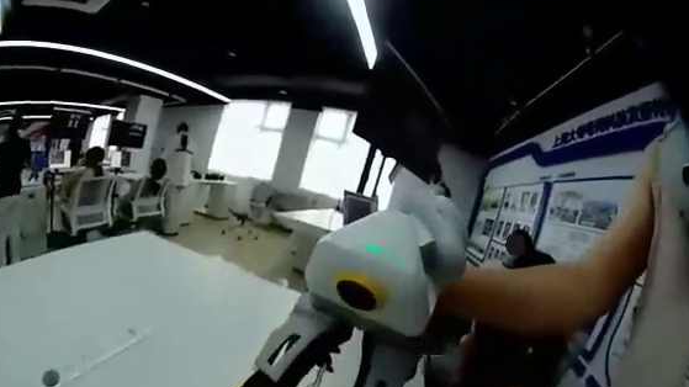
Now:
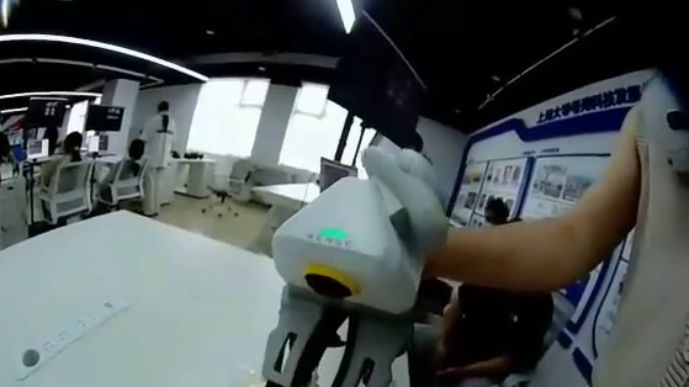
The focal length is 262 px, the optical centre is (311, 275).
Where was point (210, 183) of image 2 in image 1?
[230, 205]
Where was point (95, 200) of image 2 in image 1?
[115, 215]
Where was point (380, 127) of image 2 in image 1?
[401, 158]
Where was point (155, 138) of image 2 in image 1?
[176, 157]
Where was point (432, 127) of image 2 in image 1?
[450, 153]
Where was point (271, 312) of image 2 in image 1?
hidden
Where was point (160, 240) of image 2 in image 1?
[183, 267]
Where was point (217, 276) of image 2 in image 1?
[239, 307]
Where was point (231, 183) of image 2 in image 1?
[251, 206]
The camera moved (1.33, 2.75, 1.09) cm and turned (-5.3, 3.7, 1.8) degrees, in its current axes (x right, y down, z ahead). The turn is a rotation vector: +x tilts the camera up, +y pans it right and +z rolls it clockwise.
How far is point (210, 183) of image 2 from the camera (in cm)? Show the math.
Same point in image 1: (230, 205)
Lens distortion: too large to triangulate
Depth ≈ 433.8 cm
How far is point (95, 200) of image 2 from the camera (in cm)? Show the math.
Same point in image 1: (115, 215)
Lens distortion: too large to triangulate
Depth ≈ 225.0 cm
